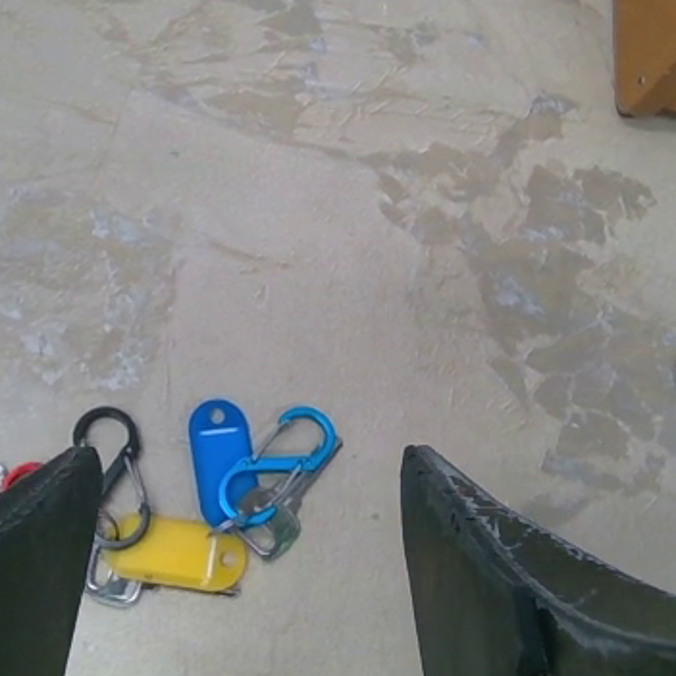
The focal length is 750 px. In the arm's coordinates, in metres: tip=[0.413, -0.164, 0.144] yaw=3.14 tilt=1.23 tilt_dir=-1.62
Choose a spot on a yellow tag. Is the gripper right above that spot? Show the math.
Yellow tag: at (189, 557)
Spot straight below the gripper: (224, 544)
Gap right in the image ≈ -0.011 m
Gap up in the image ≈ -0.004 m
Image right, in the arm's axes = (cos(yaw), sin(yaw)) = (cos(3.14), sin(3.14)) = (-1.000, 0.002)
Image up, in the arm's axes = (-sin(yaw), cos(yaw)) = (-0.002, -1.000)
Move = gap right × image right + gap up × image up = -0.011 × (-1.000, 0.002) + (-0.004) × (-0.002, -1.000) = (0.011, 0.004) m
Goal = tip + move = (0.413, -0.164) + (0.011, 0.004) = (0.424, -0.160) m
Length of the move = √(0.011² + 0.004²) = 0.012 m
Lined up (within 0.02 m)? 0.012 < 0.02, so yes
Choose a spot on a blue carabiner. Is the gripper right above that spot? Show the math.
Blue carabiner: at (301, 465)
Spot straight below the gripper: (224, 544)
Gap right in the image ≈ 0.027 m
Gap up in the image ≈ 0.028 m
Image right, in the arm's axes = (cos(yaw), sin(yaw)) = (cos(3.14), sin(3.14)) = (-1.000, 0.002)
Image up, in the arm's axes = (-sin(yaw), cos(yaw)) = (-0.002, -1.000)
Move = gap right × image right + gap up × image up = 0.027 × (-1.000, 0.002) + 0.028 × (-0.002, -1.000) = (-0.027, -0.028) m
Goal = tip + move = (0.413, -0.164) + (-0.027, -0.028) = (0.386, -0.192) m
Length of the move = √((-0.027)² + (-0.028)²) = 0.039 m
Lined up (within 0.02 m)? 0.039 ≥ 0.02, so no
